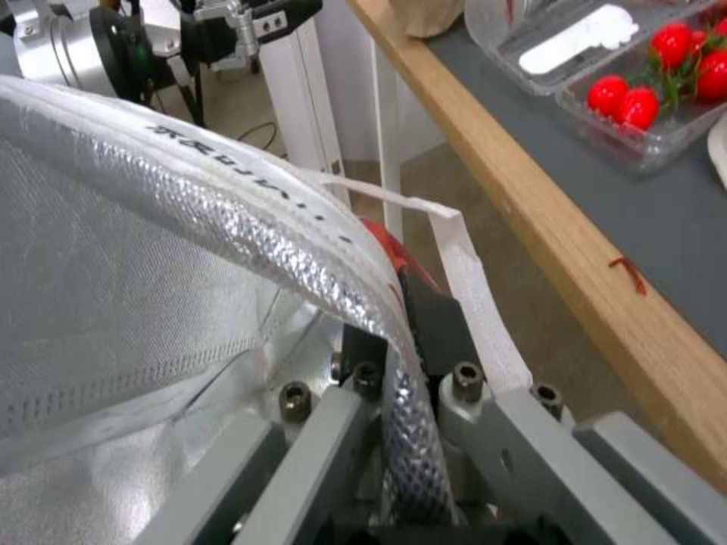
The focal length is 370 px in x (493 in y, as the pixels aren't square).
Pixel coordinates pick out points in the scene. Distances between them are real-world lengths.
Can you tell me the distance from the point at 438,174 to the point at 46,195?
1.377 m

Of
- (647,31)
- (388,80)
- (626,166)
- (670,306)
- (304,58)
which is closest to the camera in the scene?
(670,306)

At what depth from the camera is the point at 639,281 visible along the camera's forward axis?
0.217 metres

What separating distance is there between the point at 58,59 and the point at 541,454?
1.251 feet

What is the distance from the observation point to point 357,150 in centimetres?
155.2

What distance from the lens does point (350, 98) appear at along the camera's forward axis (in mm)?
1403

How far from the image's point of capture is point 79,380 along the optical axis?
0.159 metres

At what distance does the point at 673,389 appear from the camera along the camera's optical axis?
0.602 ft

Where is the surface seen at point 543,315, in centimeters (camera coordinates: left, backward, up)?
(-50.4, -102.6, -8.3)

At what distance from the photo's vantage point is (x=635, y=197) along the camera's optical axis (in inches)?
9.99

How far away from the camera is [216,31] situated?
30.0cm

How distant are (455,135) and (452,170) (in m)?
1.126

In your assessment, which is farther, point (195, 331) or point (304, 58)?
point (304, 58)

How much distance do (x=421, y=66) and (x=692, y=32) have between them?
239mm

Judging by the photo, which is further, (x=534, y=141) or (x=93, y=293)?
(x=534, y=141)

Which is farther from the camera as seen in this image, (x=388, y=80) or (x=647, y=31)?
(x=388, y=80)

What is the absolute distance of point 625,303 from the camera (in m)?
0.213

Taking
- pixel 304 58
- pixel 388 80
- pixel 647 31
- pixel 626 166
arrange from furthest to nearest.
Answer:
pixel 304 58 > pixel 388 80 > pixel 647 31 > pixel 626 166

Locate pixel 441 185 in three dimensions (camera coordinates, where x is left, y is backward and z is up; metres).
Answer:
(-0.293, -1.390, 0.258)

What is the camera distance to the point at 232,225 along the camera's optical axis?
9.1cm

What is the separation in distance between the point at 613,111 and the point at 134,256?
1.076ft

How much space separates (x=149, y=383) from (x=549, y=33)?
42.2cm

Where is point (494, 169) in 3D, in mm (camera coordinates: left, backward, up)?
(-108, -301, 66)
